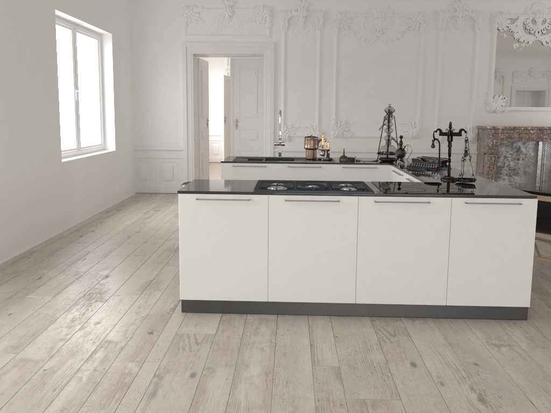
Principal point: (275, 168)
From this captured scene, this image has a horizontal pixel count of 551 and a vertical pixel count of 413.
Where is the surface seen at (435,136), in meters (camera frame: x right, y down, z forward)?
(2.71, -0.54, 8.05)

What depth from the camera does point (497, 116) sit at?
8035 mm

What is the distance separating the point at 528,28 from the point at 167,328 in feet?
24.8

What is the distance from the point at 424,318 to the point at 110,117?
18.7ft

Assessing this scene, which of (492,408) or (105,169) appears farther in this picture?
(105,169)

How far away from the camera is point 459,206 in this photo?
3.25 m

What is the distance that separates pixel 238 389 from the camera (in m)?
2.47

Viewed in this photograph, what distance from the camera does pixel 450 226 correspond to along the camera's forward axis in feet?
10.7

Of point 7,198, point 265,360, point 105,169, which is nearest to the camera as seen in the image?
point 265,360

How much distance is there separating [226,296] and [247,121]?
566 centimetres

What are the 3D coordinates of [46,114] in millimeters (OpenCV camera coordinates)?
(-2559, -600, 5316)

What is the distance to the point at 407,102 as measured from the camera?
8062 mm

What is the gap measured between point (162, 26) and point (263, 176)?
409 centimetres

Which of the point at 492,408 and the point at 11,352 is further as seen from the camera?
the point at 11,352

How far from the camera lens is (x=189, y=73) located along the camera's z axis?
8107 millimetres

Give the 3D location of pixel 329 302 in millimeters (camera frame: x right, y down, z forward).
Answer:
(381, 946, 3354)

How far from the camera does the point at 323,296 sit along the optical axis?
3.35 metres

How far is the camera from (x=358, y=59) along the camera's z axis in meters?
8.00

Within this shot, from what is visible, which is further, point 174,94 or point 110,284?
point 174,94

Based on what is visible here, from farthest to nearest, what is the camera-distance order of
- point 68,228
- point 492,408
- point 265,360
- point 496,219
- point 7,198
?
1. point 68,228
2. point 7,198
3. point 496,219
4. point 265,360
5. point 492,408

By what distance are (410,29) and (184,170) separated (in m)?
4.49

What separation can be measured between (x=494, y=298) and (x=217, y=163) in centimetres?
1059

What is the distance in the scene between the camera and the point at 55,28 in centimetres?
549
